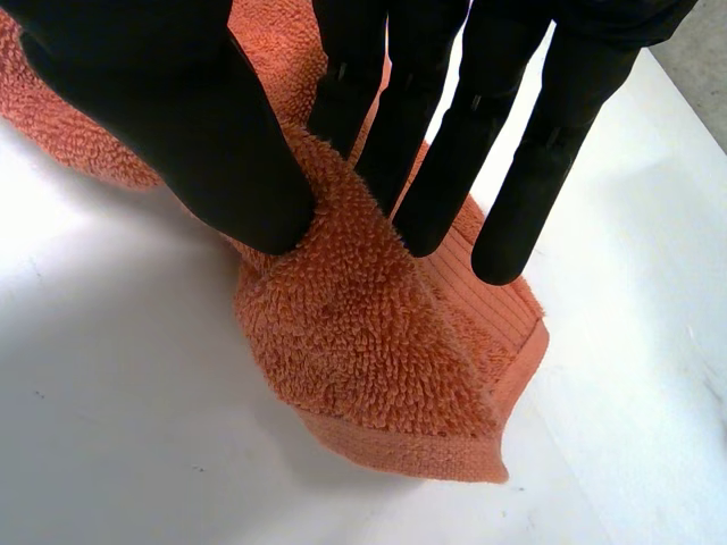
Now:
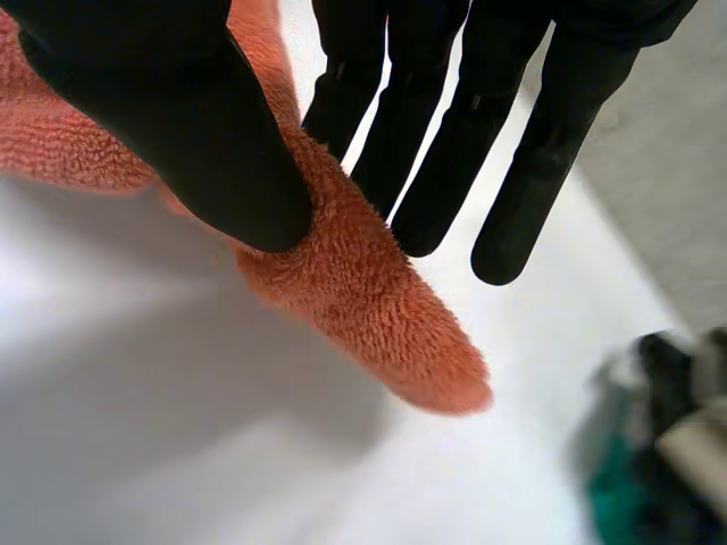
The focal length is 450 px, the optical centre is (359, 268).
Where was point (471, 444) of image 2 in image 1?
[631, 416]
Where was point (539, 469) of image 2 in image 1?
[700, 448]
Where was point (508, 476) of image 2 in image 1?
[670, 452]
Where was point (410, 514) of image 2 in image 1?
[580, 485]
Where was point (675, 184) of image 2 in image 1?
out of view
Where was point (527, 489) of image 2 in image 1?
[691, 468]
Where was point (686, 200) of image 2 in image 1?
out of view
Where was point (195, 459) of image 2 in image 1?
hidden
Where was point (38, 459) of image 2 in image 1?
[248, 408]
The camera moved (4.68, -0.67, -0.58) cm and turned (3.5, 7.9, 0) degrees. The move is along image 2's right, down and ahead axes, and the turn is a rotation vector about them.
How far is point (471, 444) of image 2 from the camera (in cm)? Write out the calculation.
Same point in image 1: (631, 416)
Lens distortion: small
Corrected for the turn = (631, 416) rotated by (-3.5, -7.9, 0) degrees = (557, 436)
Shift in x = 557 - 471 = 86 px
Pixels from centre = 557 - 359 = 198 px
Depth = (focal length * move right - pixels from centre * move ahead) / shift = (450 * 4.68 - 198 * (-0.58)) / 86 = (2106 - (-114.84)) / 86 = 2220.84 / 86 = 25.8 cm
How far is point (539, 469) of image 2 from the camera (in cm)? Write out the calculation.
Same point in image 1: (700, 448)
Lens distortion: small
Corrected for the turn = (700, 448) rotated by (-3.5, -7.9, 0) degrees = (618, 463)
Shift in x = 618 - 539 = 79 px
Pixels from centre = 618 - 359 = 259 px
Depth = (focal length * move right - pixels from centre * move ahead) / shift = (450 * 4.68 - 259 * (-0.58)) / 79 = (2106 - (-150.22)) / 79 = 2256.22 / 79 = 28.6 cm
